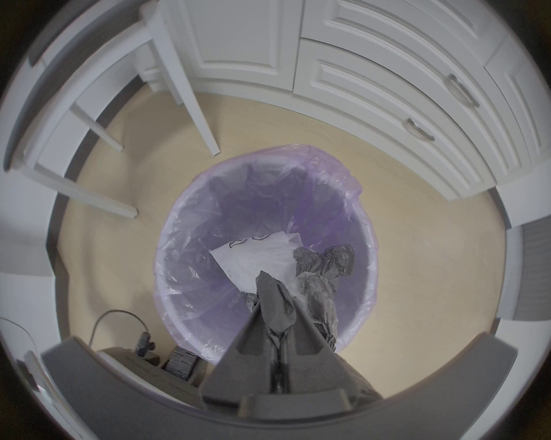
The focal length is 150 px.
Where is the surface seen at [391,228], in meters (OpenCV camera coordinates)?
(0.361, 0.024, 0.389)

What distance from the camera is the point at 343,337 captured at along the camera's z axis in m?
0.117

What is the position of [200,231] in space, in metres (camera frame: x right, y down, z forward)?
(-0.090, 0.013, 0.168)

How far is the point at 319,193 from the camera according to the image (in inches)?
6.38

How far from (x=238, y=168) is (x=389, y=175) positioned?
0.525m

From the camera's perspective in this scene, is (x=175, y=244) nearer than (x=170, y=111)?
Yes

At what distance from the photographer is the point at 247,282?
130 millimetres

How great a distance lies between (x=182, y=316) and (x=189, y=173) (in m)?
0.408

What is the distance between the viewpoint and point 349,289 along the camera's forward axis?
0.147 m

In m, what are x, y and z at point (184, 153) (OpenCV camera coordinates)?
(-0.295, -0.219, 0.417)

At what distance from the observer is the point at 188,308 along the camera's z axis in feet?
0.421

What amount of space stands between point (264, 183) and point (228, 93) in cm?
57.4

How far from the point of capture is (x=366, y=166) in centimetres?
42.7

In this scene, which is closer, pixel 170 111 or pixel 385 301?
pixel 385 301

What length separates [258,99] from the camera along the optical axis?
1.508 feet

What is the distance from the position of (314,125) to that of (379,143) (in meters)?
0.237

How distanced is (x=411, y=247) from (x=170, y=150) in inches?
34.34

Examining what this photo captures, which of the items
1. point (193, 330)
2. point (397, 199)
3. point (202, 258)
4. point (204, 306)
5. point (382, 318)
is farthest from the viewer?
point (397, 199)

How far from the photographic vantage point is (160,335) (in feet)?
0.987

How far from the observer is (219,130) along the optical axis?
0.439 metres

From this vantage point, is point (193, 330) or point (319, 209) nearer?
point (193, 330)

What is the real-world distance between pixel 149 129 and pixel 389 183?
3.084ft

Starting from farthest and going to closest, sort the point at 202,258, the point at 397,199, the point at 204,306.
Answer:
1. the point at 397,199
2. the point at 202,258
3. the point at 204,306
